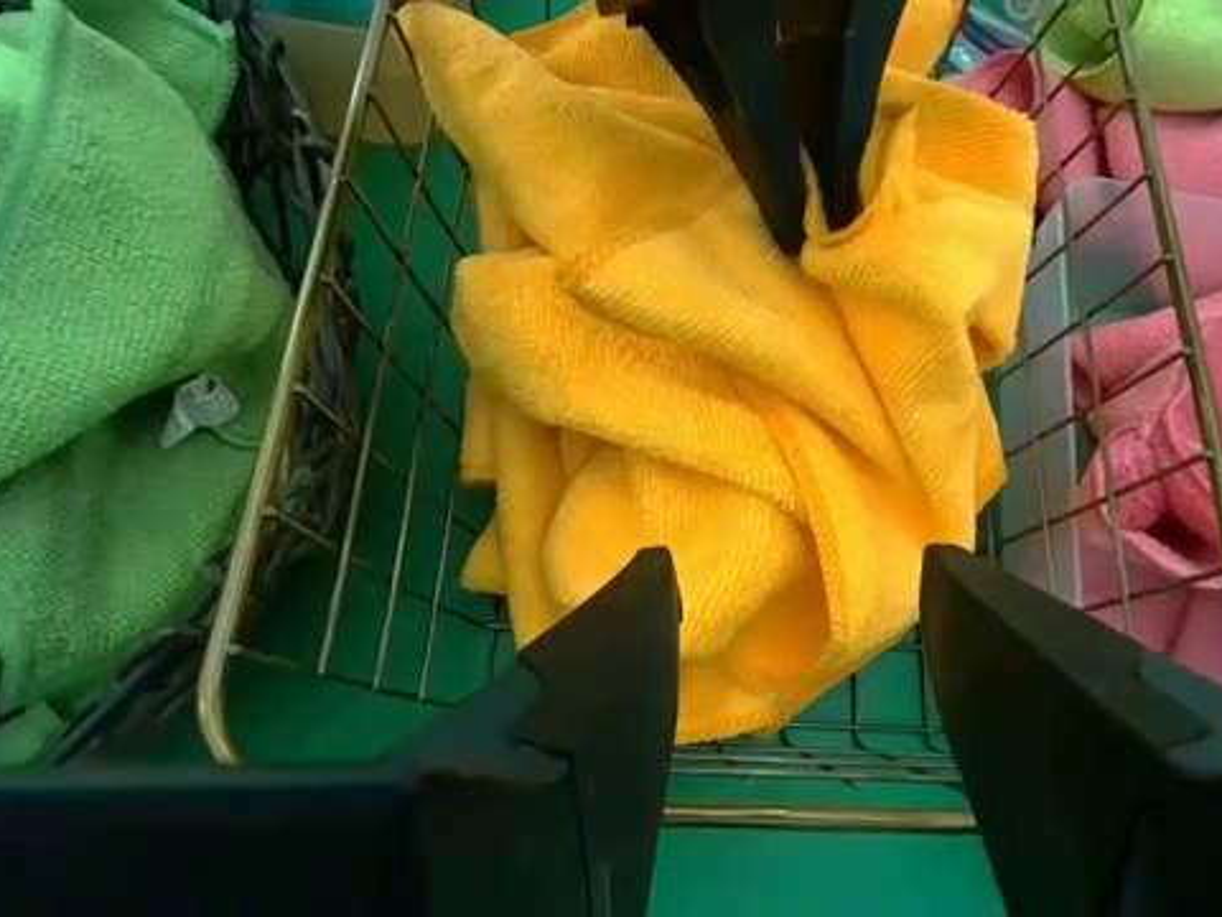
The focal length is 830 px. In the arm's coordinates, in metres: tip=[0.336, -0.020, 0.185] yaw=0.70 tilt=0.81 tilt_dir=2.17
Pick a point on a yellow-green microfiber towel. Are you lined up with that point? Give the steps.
Yellow-green microfiber towel: pixel (92, 284)
Where the gripper would land if lowered straight down: (704, 729)
Error right in the picture: about -0.146 m
Error up in the picture: about 0.085 m
Picture right, in the arm's axes = (cos(yaw), sin(yaw)) = (cos(0.70), sin(0.70)) = (0.765, 0.644)
Picture up, in the arm's axes = (-sin(yaw), cos(yaw)) = (-0.644, 0.765)
Move = error right * picture right + error up * picture up = -0.146 * (0.765, 0.644) + 0.085 * (-0.644, 0.765) = (-0.166, -0.029) m
Goal = tip + move = (0.336, -0.020) + (-0.166, -0.029) = (0.170, -0.049) m
Length of the move = sqrt((-0.166)^2 + (-0.029)^2) = 0.169 m
Lined up (within 0.02 m)? 0.169 >= 0.02, so no
